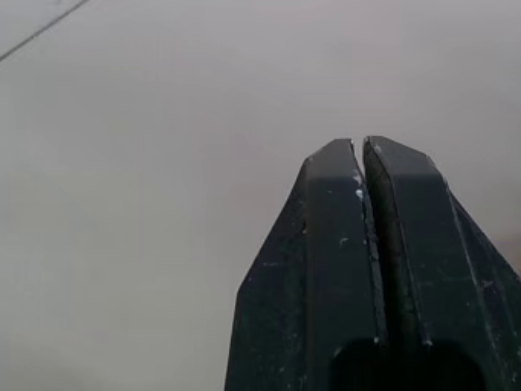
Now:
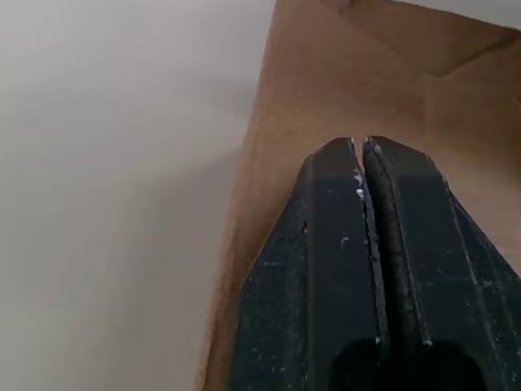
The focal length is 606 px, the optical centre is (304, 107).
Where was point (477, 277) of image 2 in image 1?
on the gripper
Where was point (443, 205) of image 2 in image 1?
on the gripper
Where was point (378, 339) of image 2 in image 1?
on the gripper
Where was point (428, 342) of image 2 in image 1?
on the gripper
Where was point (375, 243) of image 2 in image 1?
on the gripper
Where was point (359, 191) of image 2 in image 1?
on the gripper
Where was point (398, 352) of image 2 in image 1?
on the gripper
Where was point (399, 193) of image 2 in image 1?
on the gripper
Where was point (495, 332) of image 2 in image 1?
on the gripper
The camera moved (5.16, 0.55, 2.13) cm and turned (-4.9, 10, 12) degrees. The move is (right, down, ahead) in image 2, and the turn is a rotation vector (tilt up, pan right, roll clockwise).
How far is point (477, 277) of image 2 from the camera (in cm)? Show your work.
Same point in image 1: it moves with the camera, so can't triangulate
Estimated depth ≈ 6.3 cm
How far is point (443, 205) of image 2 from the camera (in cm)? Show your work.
Same point in image 1: it moves with the camera, so can't triangulate
Estimated depth ≈ 7.0 cm
